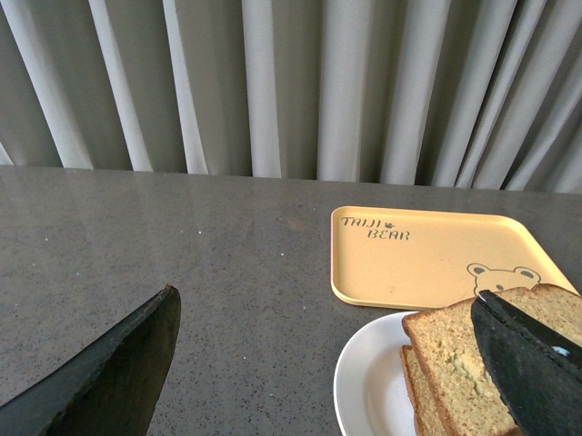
### Please report the distance between the lens and the spot at (x=336, y=173). Measure in millimetres.
It's roughly 710 mm from the lens.

### Is the spot at (x=24, y=239) further away from the camera than the spot at (x=210, y=387)? Write 1 for yes and 0 for no.
1

### Tell me how far it is between the plate at (x=364, y=382) and the spot at (x=210, y=387). Measure in millimetres.
Just about 147 mm.

### Depth reading at the plate at (x=364, y=382), in millimetres?
Looks like 336 mm.

### Please report the distance between the lens and the spot at (x=354, y=124). Measure in millimetres.
About 649 mm.

